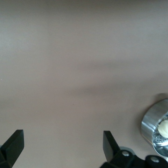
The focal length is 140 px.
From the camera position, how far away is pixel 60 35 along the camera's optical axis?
0.464 meters

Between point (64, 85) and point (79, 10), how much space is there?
0.872ft

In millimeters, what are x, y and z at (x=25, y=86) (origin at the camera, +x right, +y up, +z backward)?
(-215, -8, -481)

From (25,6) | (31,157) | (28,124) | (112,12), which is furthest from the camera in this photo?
(31,157)

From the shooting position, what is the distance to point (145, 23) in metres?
0.511

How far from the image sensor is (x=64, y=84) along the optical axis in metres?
0.507

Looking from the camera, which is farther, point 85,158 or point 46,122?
point 85,158

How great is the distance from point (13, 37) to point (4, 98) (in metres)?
0.221

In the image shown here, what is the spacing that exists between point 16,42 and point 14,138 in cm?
40.6

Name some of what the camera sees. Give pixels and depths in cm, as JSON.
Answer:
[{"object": "steel steamer basket", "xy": [146, 126], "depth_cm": 57.6}, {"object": "white bun", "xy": [167, 128], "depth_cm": 59.4}]

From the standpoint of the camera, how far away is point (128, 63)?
536 mm

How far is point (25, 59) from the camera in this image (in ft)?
1.507

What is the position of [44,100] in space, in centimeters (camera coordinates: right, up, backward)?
(-14.9, -6.1, -50.7)

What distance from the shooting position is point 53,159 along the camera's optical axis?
57.7 centimetres

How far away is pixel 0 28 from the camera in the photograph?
0.422 metres

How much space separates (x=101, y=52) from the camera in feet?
1.661

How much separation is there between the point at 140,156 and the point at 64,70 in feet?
1.792

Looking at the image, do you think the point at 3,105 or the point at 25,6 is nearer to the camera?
the point at 25,6
